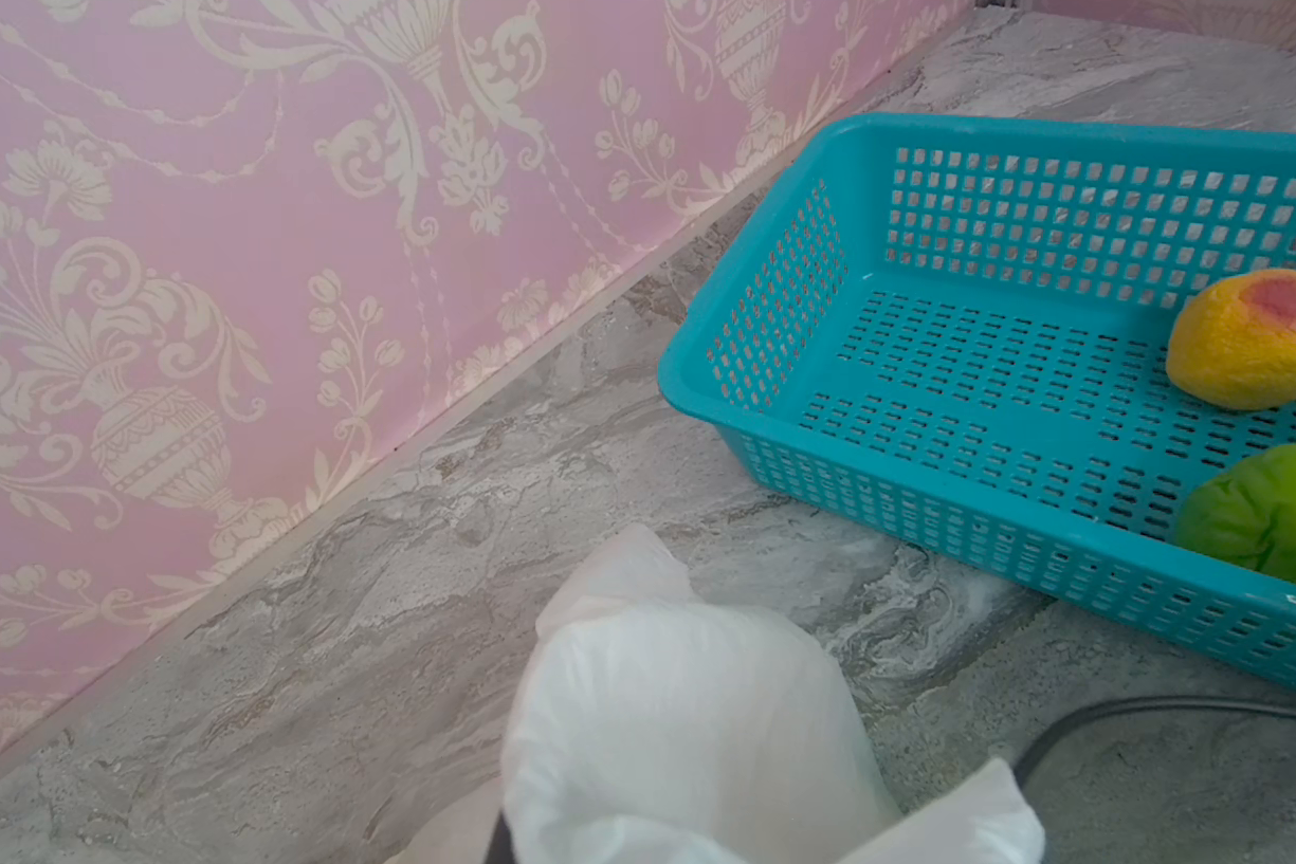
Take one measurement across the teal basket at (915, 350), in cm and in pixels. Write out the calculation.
True size ≈ 26.8 cm
Opposite edges: (1109, 617), (1135, 127)
Size in the image = sqrt((1135 - 1109)^2 + (617 - 127)^2) = 491 px
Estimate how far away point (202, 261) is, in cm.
45.8
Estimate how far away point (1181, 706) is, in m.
0.324
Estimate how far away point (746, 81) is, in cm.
64.2
